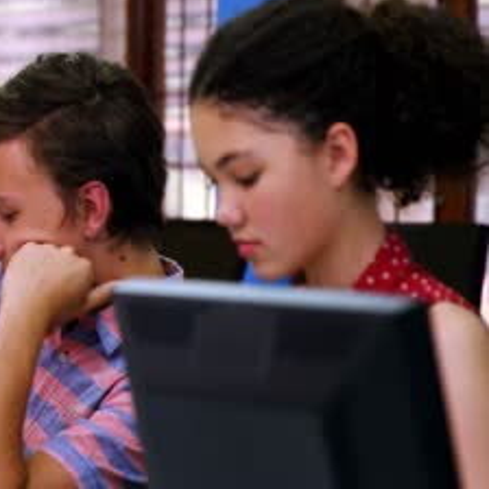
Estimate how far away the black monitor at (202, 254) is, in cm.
428.5
